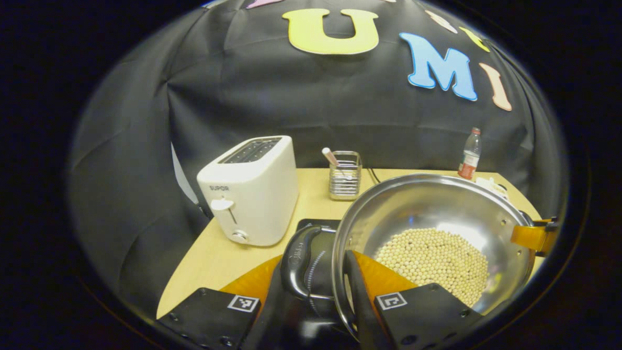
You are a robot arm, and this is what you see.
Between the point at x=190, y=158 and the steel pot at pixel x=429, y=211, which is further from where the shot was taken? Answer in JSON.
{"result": "point at x=190, y=158"}
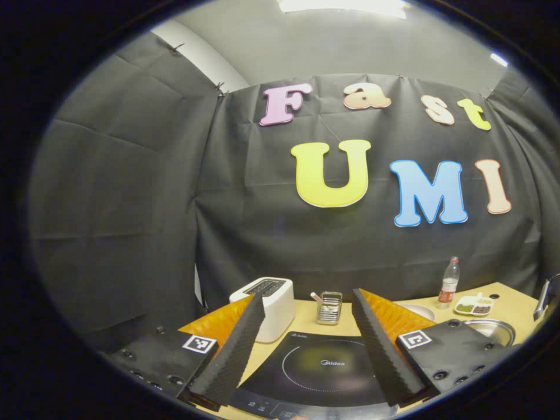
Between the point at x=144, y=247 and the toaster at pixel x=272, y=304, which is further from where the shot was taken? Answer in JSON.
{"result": "point at x=144, y=247"}
